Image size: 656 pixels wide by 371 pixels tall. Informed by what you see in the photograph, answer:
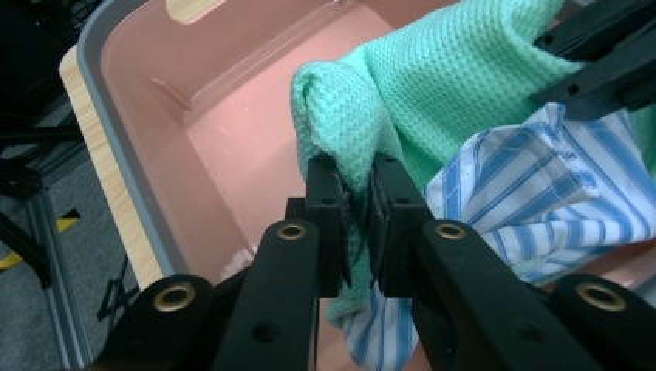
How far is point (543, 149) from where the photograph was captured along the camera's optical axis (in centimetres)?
10.2

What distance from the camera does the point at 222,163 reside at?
0.244 meters

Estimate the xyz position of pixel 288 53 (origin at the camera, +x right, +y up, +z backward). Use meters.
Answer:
(-0.031, 0.105, -0.265)

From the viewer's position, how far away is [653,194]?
11.1cm

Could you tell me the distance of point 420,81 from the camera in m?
0.126

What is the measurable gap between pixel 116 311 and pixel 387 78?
116.2 centimetres

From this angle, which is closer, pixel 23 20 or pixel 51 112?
pixel 23 20

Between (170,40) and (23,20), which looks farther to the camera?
(23,20)

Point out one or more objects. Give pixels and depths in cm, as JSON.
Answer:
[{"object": "striped cloth", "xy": [543, 186], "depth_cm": 9.8}, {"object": "green waffle-weave cloth", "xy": [433, 85], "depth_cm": 12.3}]

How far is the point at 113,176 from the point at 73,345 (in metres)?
1.040

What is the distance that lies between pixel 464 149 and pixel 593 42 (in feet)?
0.141

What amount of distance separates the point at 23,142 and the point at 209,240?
1.304 meters

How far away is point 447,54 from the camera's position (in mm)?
116

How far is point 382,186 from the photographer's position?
0.288ft

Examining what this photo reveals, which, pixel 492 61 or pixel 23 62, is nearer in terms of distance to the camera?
pixel 492 61

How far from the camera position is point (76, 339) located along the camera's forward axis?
0.991 metres

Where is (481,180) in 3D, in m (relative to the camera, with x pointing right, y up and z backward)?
(0.047, 0.002, -0.103)

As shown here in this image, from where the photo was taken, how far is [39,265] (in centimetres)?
107.8
